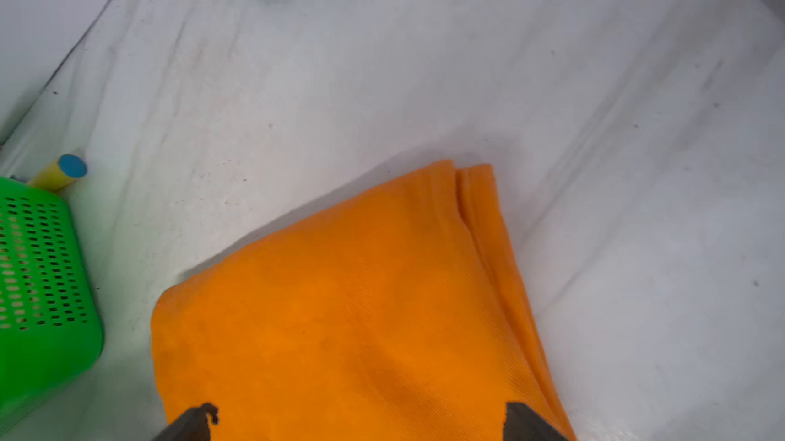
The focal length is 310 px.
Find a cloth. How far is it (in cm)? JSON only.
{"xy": [356, 337], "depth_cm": 18.6}
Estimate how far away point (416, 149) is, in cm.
20.9
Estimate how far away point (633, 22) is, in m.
0.166
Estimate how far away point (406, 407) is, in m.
0.174
